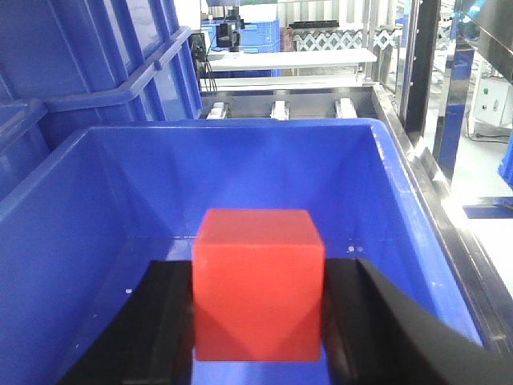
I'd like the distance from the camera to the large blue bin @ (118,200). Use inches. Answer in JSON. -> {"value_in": 20.9}
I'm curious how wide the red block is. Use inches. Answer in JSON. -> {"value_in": 1.3}
